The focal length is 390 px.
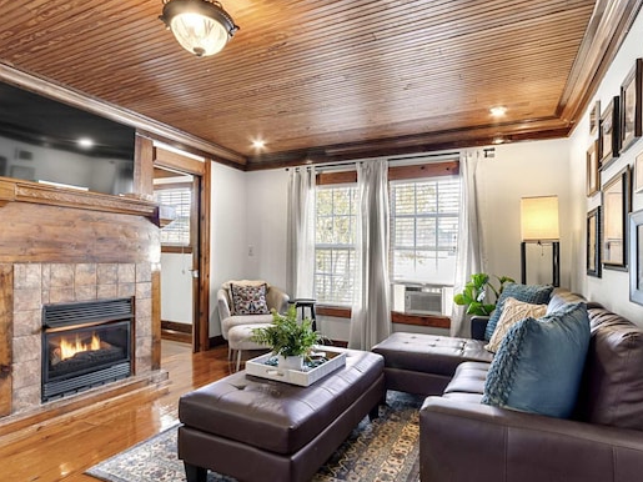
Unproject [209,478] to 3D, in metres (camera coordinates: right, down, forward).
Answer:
(-0.60, 1.27, 2.07)

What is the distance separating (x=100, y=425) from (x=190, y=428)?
4.12 ft

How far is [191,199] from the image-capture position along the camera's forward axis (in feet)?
16.4

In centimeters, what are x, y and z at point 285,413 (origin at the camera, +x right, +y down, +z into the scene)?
(-17, 81, 182)

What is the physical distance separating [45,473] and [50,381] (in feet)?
2.85

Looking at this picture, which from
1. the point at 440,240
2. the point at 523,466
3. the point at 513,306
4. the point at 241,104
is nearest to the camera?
the point at 523,466

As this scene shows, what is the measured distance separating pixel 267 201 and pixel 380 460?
3903mm

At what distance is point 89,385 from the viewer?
3060 mm

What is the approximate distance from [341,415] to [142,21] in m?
2.55

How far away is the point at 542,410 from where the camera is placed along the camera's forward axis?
1.43 metres

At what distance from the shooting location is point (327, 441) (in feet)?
6.56

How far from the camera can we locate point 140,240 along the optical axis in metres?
3.55

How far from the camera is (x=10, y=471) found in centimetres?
215

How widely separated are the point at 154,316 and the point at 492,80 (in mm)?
3550

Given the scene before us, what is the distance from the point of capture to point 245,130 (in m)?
4.44

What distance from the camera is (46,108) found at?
124 inches

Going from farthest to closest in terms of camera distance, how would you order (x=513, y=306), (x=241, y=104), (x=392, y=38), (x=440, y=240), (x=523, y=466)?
(x=440, y=240) > (x=241, y=104) > (x=513, y=306) > (x=392, y=38) > (x=523, y=466)

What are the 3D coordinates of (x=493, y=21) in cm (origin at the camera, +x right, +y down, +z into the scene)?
(101, -128, 235)

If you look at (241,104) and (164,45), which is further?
(241,104)

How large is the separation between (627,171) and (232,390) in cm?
239

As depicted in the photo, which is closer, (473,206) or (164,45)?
(164,45)

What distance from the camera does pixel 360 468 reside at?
2179 mm

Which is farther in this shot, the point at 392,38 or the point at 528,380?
the point at 392,38
